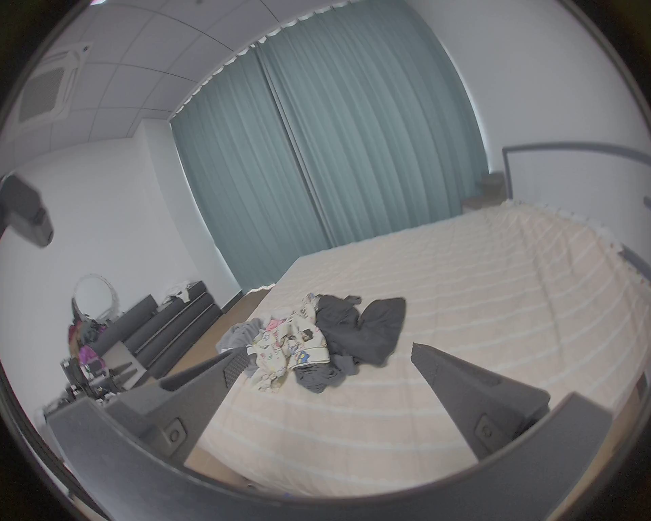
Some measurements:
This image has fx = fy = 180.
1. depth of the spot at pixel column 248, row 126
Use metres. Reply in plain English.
The image puts the spot at pixel column 248, row 126 at a depth of 1.48 m.
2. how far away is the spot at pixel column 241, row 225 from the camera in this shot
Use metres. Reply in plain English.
The estimated depth of the spot at pixel column 241, row 225 from the camera is 2.03 m.
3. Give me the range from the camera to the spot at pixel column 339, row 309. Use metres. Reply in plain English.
Looking through the camera, the spot at pixel column 339, row 309 is about 0.59 m away.
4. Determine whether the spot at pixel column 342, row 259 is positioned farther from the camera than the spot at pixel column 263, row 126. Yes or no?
No
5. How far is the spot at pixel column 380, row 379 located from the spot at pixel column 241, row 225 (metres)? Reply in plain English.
The real-world distance between the spot at pixel column 380, row 379 and the spot at pixel column 241, row 225 is approximately 2.15 m.
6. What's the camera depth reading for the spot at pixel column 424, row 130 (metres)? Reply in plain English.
From the lens, the spot at pixel column 424, row 130 is about 1.18 m away.
